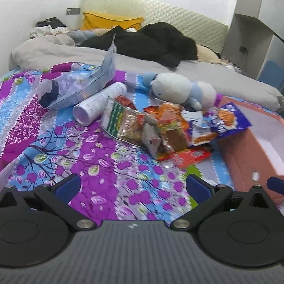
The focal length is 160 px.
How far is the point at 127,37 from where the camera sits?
2.252ft

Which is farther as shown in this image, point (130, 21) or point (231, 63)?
point (231, 63)

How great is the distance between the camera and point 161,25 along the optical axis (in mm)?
805

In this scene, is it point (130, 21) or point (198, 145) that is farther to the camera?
point (130, 21)

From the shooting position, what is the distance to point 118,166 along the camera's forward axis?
0.32 metres

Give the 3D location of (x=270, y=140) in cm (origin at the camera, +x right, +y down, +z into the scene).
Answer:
(54.8, 0.0, 53.5)

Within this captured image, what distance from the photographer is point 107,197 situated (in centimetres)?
26.1

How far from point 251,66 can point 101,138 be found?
2.27 m

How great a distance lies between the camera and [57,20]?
1316mm

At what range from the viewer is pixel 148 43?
0.71 meters

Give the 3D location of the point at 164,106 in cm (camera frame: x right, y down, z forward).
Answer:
(6.1, -9.4, 42.7)

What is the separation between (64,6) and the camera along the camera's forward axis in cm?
125.5

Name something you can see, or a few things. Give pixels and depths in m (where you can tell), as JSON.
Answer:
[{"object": "blue-purple packet", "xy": [226, 122], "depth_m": 0.360}, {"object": "white tube", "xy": [99, 104], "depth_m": 0.396}, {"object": "clear pouch", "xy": [81, 87]}, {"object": "flat red packet", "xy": [189, 156], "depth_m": 0.370}, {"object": "green label", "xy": [118, 119], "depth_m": 0.383}, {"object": "open pink box", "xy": [241, 161], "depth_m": 0.333}]

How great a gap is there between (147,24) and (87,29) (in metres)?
0.67

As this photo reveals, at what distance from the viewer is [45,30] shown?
1.11 m

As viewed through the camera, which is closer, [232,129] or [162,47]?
[232,129]

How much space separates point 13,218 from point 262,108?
3.690 ft

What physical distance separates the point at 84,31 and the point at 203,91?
0.85 meters
